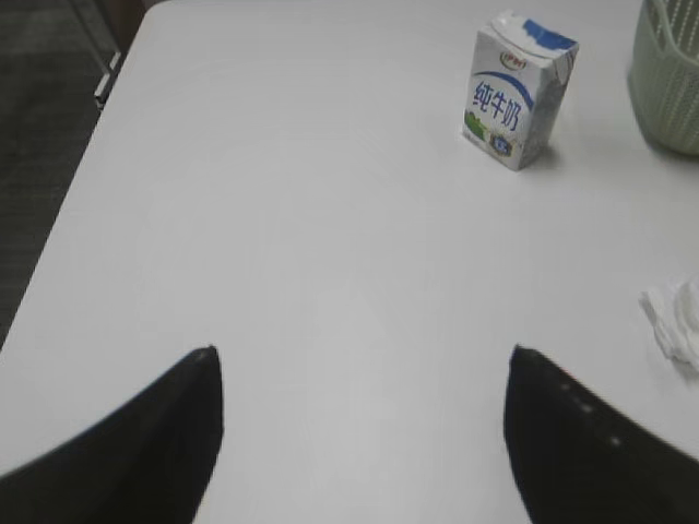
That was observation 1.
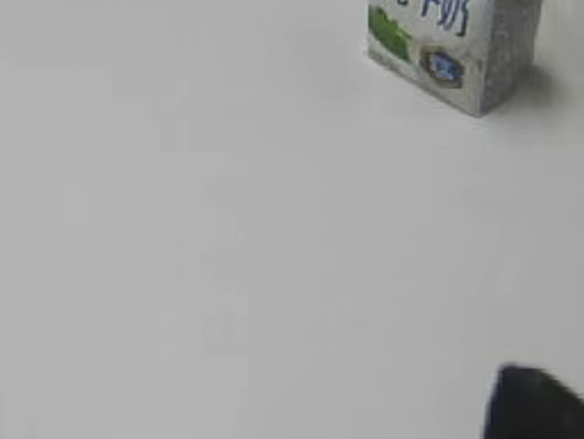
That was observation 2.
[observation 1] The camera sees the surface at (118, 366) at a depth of 0.365 m.
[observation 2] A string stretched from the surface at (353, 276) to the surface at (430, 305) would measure 0.031 m.
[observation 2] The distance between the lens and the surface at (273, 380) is 0.410 m.
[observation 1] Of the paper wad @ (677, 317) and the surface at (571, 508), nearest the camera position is the surface at (571, 508).
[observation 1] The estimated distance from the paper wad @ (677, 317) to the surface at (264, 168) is 0.333 m.
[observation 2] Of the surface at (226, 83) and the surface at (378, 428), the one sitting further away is the surface at (226, 83).
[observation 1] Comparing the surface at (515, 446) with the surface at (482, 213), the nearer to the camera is the surface at (515, 446).
